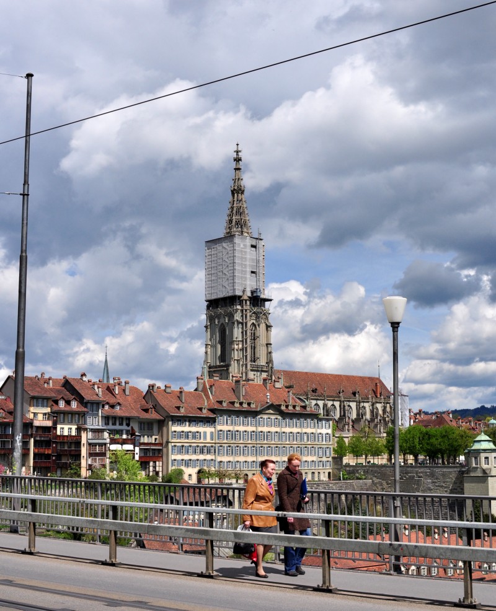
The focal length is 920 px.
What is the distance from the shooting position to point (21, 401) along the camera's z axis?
68.8 feet

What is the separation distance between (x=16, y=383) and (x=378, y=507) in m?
8.94

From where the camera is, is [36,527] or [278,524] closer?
[278,524]

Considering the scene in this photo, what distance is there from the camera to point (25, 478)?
1919 centimetres

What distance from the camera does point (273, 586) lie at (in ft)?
41.7

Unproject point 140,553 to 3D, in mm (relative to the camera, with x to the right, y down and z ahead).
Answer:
(-1868, 4301, 16047)

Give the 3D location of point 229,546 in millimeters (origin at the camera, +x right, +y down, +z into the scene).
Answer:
(-342, 4353, 16703)

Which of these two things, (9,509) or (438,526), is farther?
(9,509)

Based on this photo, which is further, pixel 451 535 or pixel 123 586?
pixel 451 535

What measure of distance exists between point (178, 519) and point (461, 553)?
5.46 meters

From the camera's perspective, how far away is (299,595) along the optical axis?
11.9 m

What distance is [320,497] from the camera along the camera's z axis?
623 inches

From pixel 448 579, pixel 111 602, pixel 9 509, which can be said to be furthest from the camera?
pixel 9 509

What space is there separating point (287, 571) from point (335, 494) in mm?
1912

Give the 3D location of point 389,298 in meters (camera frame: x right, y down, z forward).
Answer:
(2.74, -0.14, 17.86)

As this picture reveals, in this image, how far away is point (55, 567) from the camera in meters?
14.2

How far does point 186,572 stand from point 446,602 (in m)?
4.18

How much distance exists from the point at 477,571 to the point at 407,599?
164cm

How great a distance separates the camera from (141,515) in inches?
660

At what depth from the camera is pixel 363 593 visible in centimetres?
1203

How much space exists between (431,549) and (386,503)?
10.3 feet

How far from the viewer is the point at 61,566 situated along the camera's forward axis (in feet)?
47.2

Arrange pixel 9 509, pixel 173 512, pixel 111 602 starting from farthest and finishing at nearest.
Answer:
1. pixel 9 509
2. pixel 173 512
3. pixel 111 602
